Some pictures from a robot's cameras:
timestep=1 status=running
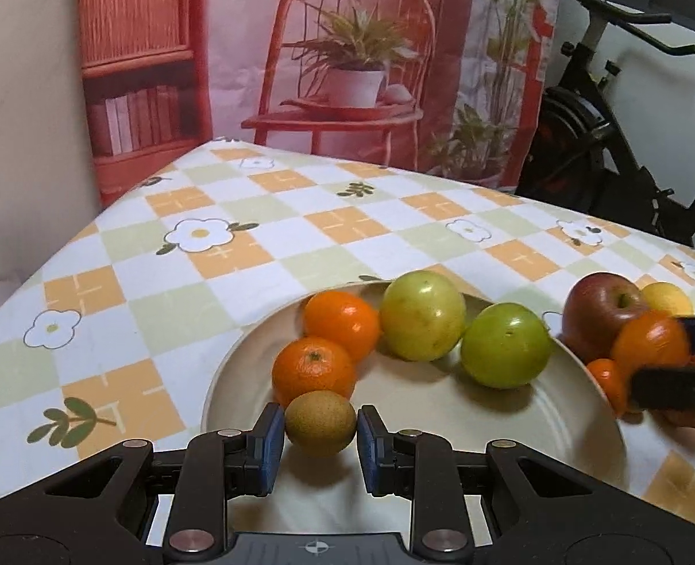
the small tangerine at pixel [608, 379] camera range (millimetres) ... 200
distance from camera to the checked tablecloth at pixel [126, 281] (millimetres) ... 270
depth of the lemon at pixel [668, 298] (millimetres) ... 241
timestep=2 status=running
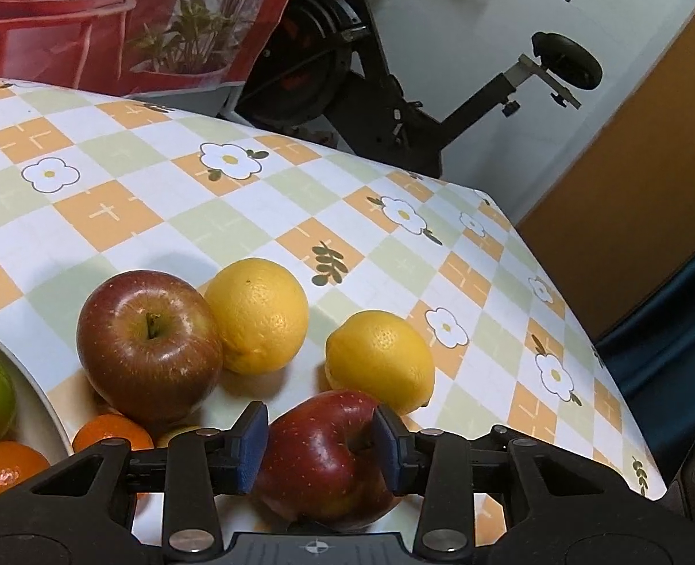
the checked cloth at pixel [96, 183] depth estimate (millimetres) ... 256
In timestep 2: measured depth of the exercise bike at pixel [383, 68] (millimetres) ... 1112
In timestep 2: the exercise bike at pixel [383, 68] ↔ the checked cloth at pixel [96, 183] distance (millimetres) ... 1049
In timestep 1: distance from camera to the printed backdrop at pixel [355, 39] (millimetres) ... 778
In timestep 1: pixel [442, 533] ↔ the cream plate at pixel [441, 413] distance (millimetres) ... 151
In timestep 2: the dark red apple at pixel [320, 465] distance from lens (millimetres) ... 141
